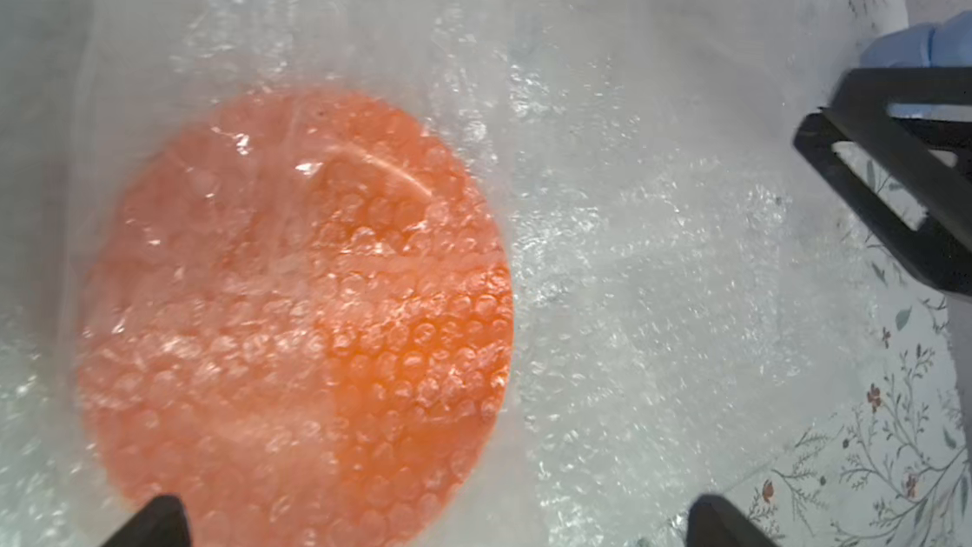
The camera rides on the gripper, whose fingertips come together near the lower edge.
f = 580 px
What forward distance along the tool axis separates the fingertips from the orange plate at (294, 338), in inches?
3.6 in
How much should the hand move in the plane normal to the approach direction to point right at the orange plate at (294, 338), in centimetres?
left: 5.3 cm and down: 3.9 cm
